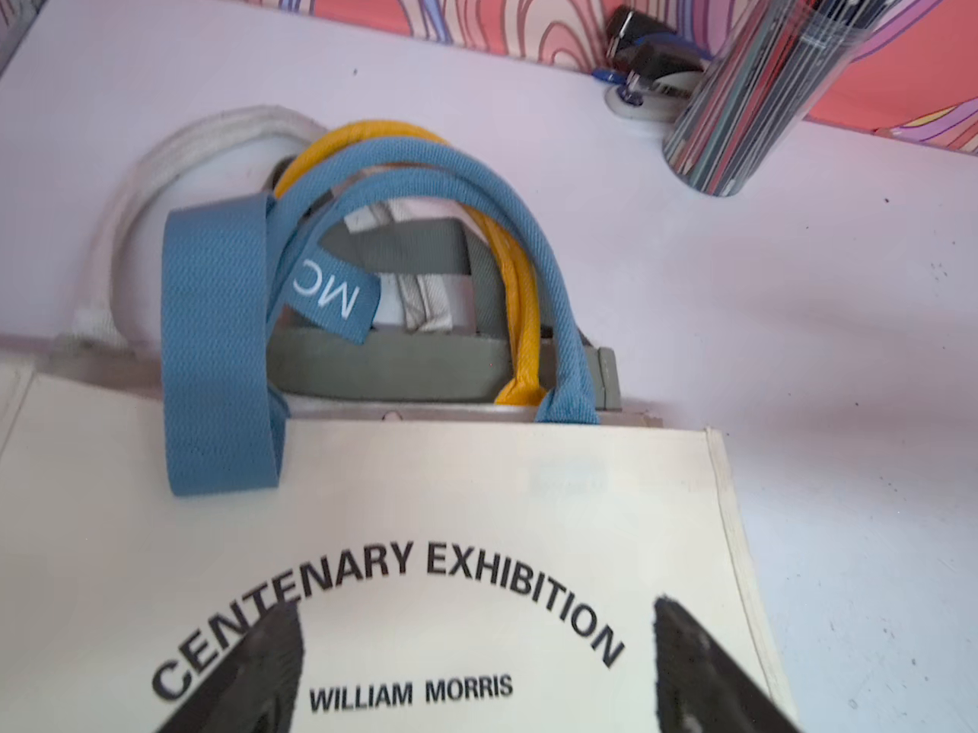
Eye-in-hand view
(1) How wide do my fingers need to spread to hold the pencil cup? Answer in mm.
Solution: 73
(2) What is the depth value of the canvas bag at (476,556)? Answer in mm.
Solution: 229
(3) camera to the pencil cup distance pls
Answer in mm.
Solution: 361
